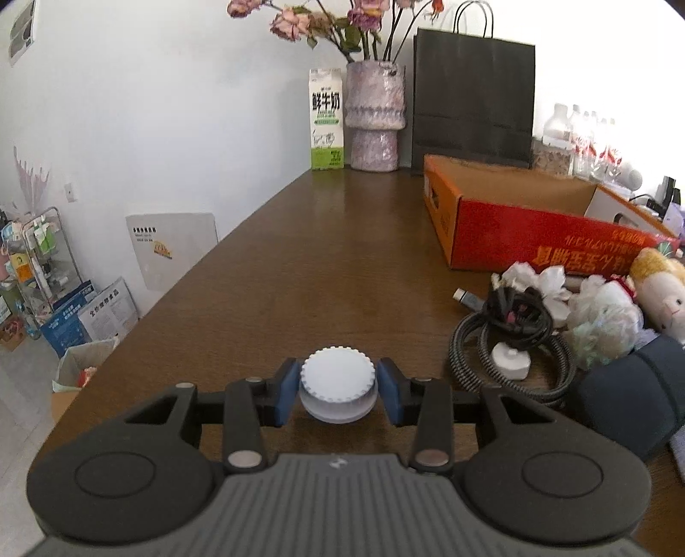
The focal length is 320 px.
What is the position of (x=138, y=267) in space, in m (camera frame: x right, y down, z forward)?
(-0.834, -0.079, 1.140)

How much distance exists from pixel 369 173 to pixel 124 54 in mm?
953

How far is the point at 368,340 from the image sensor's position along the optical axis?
220 mm

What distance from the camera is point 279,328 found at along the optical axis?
232mm

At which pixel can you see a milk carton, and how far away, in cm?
[326, 120], 62.6 cm

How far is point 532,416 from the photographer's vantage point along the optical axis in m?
0.07

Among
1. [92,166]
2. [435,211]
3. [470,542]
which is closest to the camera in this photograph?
[470,542]

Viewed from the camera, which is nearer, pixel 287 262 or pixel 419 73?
pixel 287 262

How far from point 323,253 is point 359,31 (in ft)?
1.62

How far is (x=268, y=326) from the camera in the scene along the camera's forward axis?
23.5cm

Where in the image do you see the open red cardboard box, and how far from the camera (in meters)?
(535, 240), 0.266 meters

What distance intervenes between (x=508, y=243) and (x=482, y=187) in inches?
9.03

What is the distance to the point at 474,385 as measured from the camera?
6.48 inches

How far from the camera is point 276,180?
83.0 centimetres

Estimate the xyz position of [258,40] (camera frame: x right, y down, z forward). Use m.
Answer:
(-0.207, -0.633, 0.623)

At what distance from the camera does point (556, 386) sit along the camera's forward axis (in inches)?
6.33

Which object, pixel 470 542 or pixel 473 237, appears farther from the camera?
pixel 473 237

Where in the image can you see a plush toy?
(659,291)

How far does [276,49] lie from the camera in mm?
633

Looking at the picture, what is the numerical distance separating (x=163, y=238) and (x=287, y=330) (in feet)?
3.33

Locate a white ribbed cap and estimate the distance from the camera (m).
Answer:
[337, 386], 0.141 m

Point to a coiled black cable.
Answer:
(510, 339)

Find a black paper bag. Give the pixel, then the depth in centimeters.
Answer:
(473, 94), 51.8 centimeters
